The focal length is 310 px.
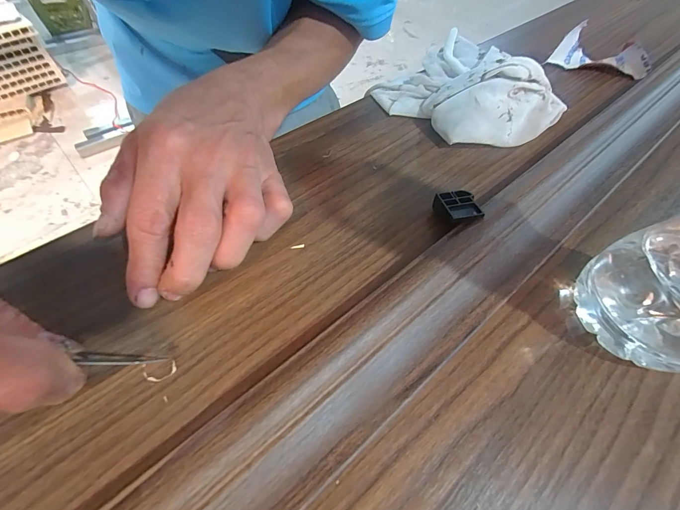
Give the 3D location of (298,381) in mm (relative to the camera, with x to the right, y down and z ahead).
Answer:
(-17, 53, 130)

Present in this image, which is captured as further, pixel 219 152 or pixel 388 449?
pixel 219 152

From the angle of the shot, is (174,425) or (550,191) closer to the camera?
(174,425)

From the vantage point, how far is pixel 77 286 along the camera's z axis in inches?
6.65

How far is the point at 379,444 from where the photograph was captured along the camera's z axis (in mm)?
130

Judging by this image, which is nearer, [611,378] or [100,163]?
[611,378]

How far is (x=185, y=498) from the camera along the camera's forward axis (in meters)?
0.109

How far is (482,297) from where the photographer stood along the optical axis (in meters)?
0.163

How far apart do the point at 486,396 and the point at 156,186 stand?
0.186 m

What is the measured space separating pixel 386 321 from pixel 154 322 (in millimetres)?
118

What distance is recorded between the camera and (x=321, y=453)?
0.408 feet

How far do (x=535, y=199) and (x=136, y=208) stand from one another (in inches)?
9.04

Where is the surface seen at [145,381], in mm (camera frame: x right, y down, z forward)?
(-90, 58, 142)

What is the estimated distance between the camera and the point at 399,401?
0.443ft

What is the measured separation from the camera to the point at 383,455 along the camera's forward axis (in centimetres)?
12.7

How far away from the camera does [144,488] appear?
0.110m

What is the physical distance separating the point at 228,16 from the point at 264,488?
32.6 centimetres

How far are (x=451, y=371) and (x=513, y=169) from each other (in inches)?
6.28

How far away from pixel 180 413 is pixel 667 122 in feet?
1.349

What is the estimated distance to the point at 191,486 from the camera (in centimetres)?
11.0

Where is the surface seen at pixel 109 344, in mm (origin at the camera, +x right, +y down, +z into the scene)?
(-112, 43, 150)

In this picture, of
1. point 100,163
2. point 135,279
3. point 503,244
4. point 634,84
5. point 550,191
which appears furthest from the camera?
point 100,163

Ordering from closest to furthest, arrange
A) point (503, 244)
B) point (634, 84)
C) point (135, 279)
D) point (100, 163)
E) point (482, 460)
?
point (482, 460) → point (135, 279) → point (503, 244) → point (634, 84) → point (100, 163)
